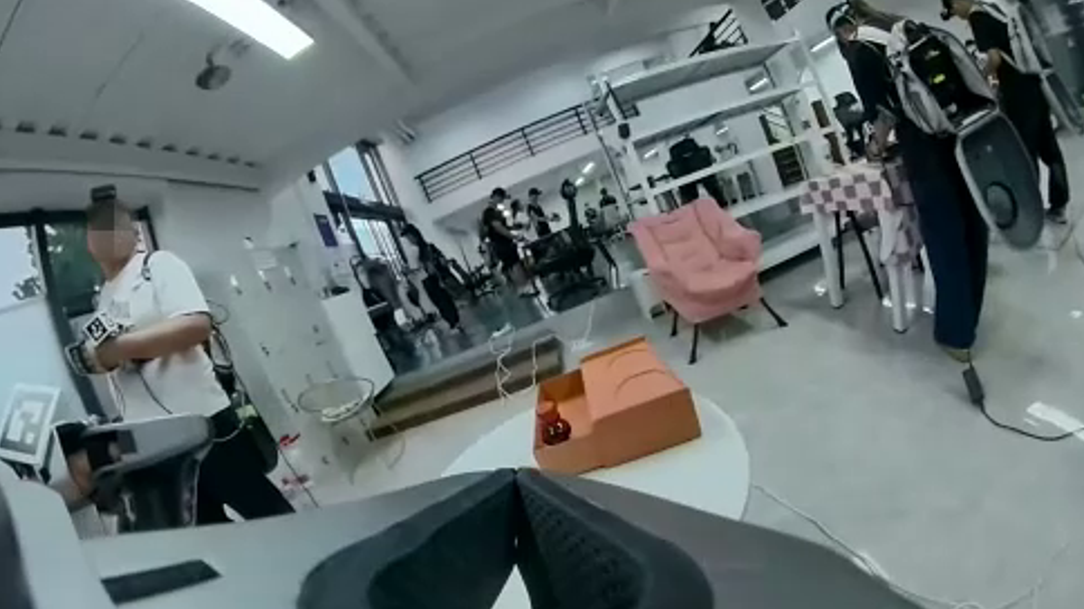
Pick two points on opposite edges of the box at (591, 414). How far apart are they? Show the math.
Real size ~ 22.3 cm
Edges: (534, 435), (680, 383)
Apparent size = sqrt((680 - 534)**2 + (435 - 383)**2) = 155 px
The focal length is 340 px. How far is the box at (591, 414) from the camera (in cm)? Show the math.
Distance from the camera = focal length * real size / apparent size = 340 * 22.3 / 155 = 48.9 cm
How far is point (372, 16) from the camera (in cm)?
190.8
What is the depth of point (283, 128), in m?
2.687
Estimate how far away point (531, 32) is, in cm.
268.3
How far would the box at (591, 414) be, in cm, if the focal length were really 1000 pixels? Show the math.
Distance from the camera = focal length * real size / apparent size = 1000 * 22.3 / 155 = 143.9 cm
